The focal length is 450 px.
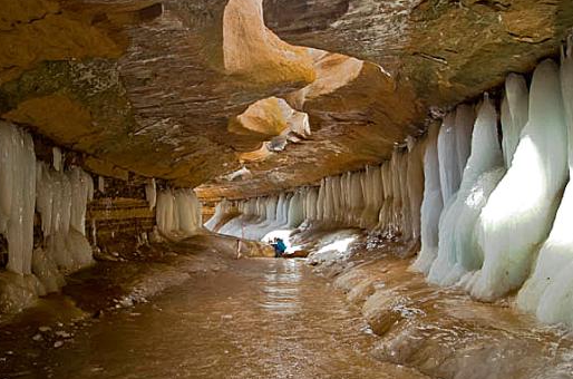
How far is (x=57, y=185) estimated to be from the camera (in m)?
8.73

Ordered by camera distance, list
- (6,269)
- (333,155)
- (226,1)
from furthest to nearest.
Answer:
1. (333,155)
2. (6,269)
3. (226,1)

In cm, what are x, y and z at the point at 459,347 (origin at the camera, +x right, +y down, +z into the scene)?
(171, 157, 450)

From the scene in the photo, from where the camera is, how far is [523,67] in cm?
655

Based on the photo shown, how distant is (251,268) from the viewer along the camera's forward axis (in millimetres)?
14334

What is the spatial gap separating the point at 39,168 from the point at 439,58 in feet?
23.4

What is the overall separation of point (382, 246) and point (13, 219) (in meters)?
9.01

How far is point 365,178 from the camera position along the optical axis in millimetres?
16312

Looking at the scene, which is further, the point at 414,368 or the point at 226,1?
the point at 226,1

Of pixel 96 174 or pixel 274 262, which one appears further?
pixel 274 262

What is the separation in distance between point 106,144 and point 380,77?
5.86m

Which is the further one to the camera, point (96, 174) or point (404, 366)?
point (96, 174)

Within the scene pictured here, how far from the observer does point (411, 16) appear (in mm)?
5362

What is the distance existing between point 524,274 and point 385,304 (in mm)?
1893

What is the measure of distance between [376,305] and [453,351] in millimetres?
2523

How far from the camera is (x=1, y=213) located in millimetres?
6737

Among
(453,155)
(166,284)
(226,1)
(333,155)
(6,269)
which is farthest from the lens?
(333,155)

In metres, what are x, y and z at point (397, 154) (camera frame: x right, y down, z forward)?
(3.10, -0.98, 12.82)

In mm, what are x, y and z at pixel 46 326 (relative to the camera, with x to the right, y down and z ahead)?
(-3401, 1932, 6084)

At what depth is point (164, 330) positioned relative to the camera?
20.7 feet

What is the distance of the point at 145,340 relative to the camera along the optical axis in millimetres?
5768

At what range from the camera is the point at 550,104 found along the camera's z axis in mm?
6176

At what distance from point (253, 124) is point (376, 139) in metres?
3.44
